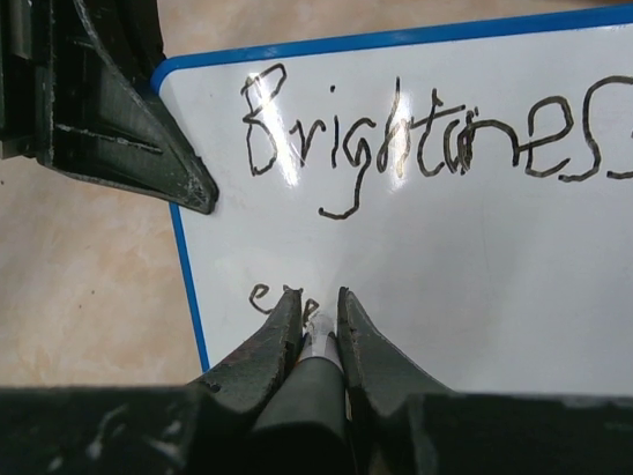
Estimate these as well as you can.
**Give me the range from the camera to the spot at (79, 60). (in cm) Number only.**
20.7

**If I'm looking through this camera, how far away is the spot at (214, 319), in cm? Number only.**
25.2

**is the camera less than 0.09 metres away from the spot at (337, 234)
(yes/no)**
no

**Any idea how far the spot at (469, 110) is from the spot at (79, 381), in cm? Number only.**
35.2

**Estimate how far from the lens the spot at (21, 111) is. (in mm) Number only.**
209

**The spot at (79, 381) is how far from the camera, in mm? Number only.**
361

